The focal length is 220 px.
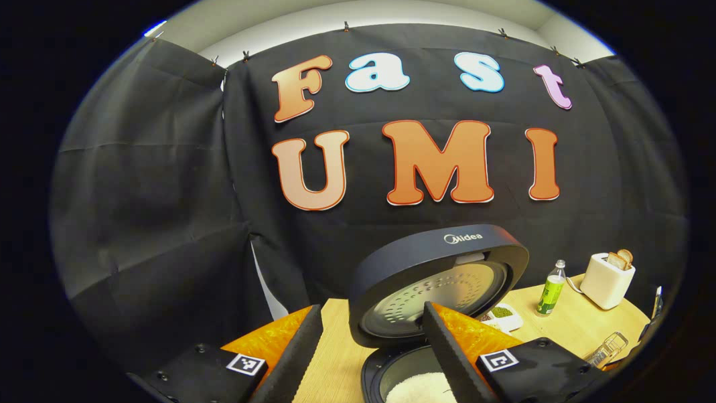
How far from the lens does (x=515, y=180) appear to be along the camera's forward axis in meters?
0.55

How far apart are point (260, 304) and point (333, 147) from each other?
0.85 meters

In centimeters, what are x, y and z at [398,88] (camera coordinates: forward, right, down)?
(61.3, 13.1, -42.9)

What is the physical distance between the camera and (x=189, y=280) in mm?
474

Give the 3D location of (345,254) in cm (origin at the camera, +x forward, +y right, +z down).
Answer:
(76.5, -4.8, 21.9)

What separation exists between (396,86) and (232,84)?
792mm

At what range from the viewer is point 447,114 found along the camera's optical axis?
577 mm

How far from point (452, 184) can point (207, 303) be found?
929mm

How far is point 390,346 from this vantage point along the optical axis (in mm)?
258

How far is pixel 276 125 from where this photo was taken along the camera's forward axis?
0.75 m

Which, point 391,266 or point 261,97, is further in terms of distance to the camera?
point 261,97

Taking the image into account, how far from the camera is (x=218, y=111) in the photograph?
29.01 inches

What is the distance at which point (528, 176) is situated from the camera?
536 mm

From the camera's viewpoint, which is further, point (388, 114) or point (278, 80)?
point (278, 80)

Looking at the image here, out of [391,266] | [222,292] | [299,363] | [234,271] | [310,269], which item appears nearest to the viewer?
[299,363]

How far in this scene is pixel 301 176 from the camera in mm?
749

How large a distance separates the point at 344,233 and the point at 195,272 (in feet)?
1.80

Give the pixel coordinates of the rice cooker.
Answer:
(406, 401)
